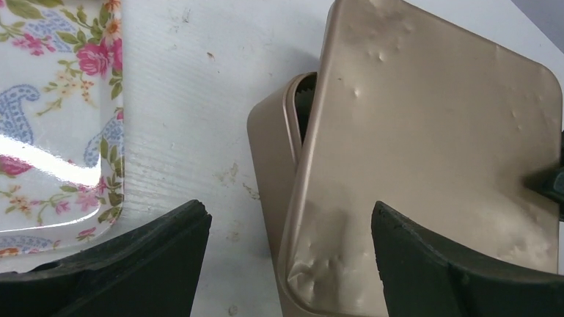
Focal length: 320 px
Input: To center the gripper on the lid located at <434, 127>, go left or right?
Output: right
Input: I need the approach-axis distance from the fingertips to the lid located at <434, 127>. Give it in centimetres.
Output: about 5.4 cm
